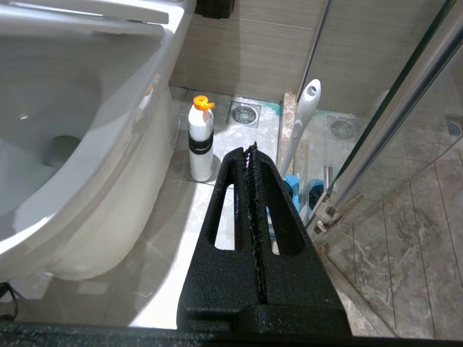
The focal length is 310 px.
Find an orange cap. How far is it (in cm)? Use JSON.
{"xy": [200, 101], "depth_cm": 61.1}
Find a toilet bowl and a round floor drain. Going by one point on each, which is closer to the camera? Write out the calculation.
Toilet bowl: at (41, 119), depth ≈ 58.5 cm
Round floor drain: at (243, 114), depth ≈ 94.3 cm
Depths: 58.5 < 94.3
Answer: toilet bowl
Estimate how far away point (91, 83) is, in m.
0.528
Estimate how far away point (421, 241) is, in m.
0.730
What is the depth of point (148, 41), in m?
0.515
